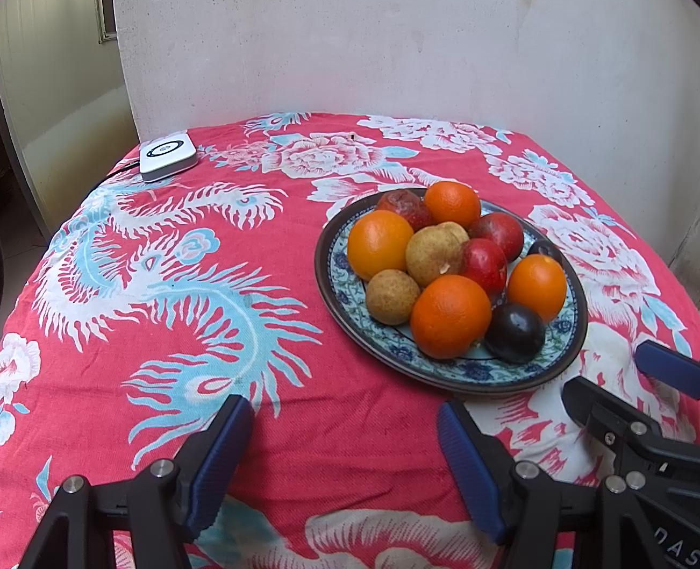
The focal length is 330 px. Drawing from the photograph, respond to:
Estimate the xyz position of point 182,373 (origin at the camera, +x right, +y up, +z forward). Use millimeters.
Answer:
(-74, -38, 128)

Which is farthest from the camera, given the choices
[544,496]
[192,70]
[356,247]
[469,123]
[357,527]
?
[469,123]

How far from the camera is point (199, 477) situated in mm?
67

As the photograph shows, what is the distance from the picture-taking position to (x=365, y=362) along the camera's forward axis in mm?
136

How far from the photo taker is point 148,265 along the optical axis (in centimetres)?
17.8

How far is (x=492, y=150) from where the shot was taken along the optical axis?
344mm

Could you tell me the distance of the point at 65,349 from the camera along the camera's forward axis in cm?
13.2

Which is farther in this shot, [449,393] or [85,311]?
[85,311]

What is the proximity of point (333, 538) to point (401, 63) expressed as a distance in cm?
45.4

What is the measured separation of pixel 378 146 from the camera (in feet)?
1.038

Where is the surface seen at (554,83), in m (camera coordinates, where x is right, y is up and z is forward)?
(0.306, 0.313, 0.357)

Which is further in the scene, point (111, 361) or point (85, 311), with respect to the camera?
point (85, 311)

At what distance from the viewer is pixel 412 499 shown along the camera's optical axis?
0.311ft

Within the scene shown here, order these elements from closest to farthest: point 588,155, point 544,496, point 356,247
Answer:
point 544,496 → point 356,247 → point 588,155

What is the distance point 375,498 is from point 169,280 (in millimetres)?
155

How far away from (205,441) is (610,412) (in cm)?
14.5

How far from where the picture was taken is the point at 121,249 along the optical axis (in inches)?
7.64

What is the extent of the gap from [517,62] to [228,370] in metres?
0.500

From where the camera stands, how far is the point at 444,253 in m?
0.132

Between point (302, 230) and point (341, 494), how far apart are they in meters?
0.152

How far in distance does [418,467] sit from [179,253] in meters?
0.178

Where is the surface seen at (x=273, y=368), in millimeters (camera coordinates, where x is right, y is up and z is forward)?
(-32, -35, 133)

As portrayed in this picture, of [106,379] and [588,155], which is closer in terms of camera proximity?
[106,379]
